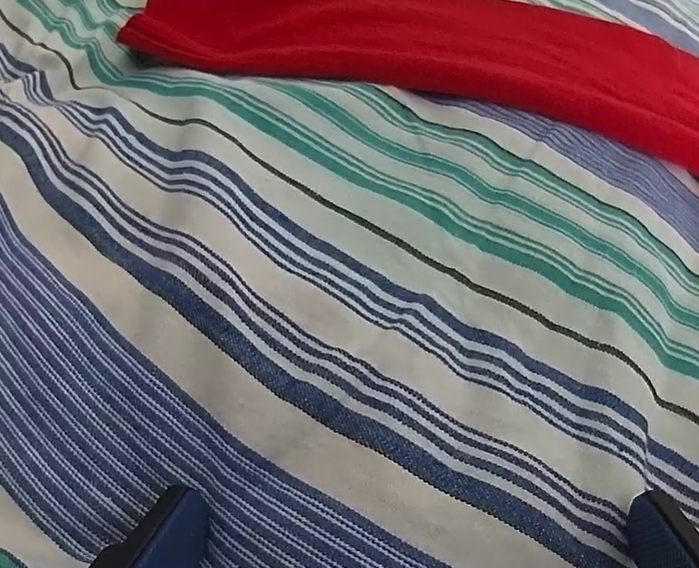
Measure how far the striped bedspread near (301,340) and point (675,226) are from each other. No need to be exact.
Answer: 147 mm
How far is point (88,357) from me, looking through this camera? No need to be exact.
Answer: 114 mm
